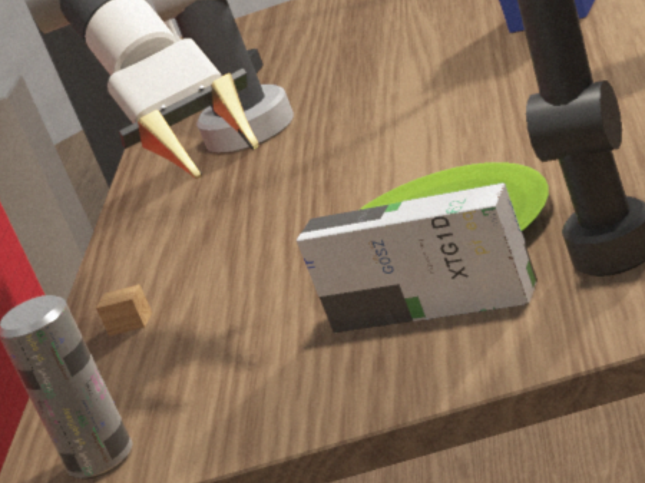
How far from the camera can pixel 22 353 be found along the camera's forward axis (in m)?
1.167

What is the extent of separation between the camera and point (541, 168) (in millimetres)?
1422

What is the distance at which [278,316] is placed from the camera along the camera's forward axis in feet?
4.416

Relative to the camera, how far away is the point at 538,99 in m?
1.181

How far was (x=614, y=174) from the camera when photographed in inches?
46.96

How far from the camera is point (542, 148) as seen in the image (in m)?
1.180

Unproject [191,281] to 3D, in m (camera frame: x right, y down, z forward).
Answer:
(-0.118, 0.036, 1.470)

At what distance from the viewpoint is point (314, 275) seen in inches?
49.63

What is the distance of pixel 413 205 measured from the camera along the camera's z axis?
122.9 cm

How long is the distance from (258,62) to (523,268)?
80.4 cm

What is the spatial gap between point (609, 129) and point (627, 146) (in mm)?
238

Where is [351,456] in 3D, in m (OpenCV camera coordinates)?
(0.021, 0.150, 1.140)

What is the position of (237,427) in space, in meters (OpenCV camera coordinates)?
(-0.063, 0.138, 1.206)

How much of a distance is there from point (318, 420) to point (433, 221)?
0.557ft

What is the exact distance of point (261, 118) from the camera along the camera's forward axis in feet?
5.619
